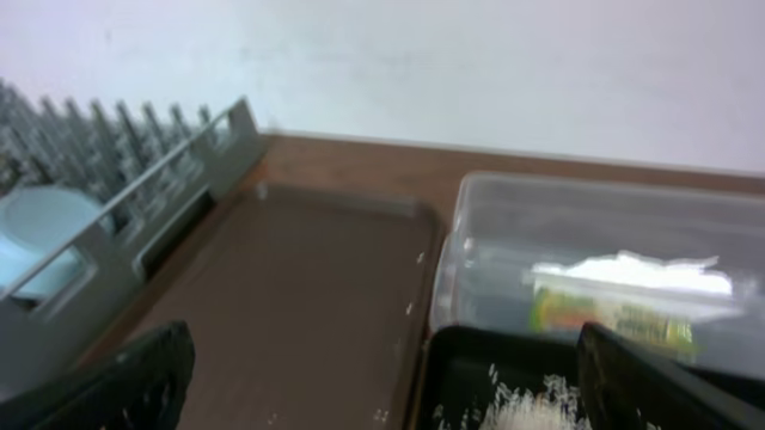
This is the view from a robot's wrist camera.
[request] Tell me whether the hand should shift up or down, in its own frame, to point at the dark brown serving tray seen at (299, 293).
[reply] down
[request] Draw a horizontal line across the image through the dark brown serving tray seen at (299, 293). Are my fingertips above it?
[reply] no
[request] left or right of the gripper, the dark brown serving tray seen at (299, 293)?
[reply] left
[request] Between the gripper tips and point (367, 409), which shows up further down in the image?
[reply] point (367, 409)
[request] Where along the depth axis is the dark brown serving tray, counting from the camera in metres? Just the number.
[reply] 0.42
